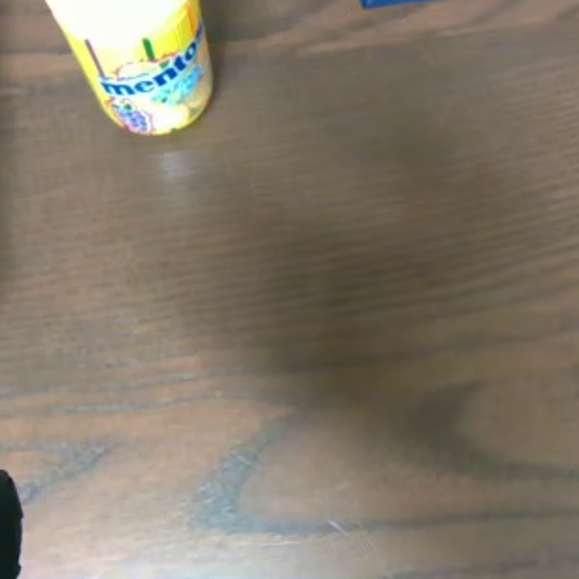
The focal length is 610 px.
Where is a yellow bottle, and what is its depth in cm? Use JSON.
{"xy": [123, 4], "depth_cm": 21.8}
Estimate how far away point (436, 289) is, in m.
0.28
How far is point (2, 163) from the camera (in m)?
0.29
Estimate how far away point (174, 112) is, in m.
0.28
